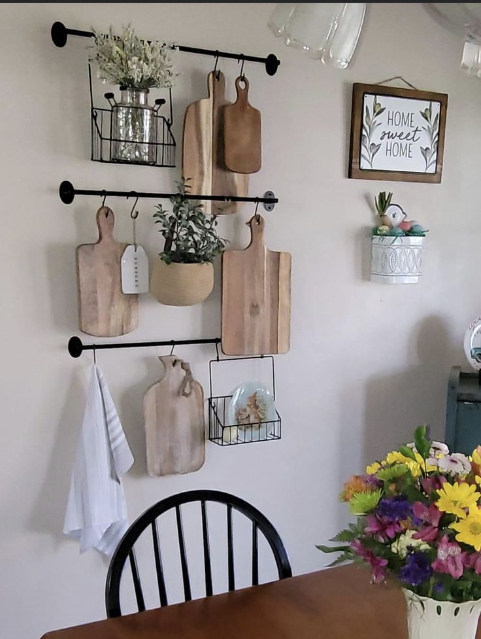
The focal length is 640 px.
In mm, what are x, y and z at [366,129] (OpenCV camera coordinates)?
(432, -651, 2201)

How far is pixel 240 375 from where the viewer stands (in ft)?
7.05

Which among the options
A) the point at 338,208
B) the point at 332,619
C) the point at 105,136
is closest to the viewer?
the point at 332,619

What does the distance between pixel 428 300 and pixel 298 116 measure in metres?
0.85

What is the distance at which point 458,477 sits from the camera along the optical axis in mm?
1021

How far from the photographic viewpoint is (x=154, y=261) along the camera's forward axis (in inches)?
77.0

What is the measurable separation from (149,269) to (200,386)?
0.40m

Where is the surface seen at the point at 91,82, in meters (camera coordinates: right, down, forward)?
(-0.42, -0.68, 1.82)

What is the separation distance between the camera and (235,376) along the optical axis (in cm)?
214

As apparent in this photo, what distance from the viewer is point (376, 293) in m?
2.34

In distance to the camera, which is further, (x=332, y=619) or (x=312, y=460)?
(x=312, y=460)

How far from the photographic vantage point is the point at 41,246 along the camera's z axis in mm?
1846

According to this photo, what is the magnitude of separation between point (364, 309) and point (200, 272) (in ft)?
2.40

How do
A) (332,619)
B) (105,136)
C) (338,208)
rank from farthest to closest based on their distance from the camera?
1. (338,208)
2. (105,136)
3. (332,619)

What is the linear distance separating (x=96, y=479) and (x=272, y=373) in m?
0.69

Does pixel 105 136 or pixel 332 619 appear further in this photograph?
pixel 105 136

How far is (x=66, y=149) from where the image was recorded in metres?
1.83

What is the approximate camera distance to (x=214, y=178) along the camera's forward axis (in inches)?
78.2

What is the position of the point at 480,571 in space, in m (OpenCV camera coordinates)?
(0.35, 0.37, 0.93)

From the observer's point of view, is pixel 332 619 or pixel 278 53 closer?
pixel 332 619

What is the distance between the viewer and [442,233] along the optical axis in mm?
2418

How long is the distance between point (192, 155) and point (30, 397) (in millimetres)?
866

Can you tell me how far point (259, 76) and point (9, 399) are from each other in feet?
4.13
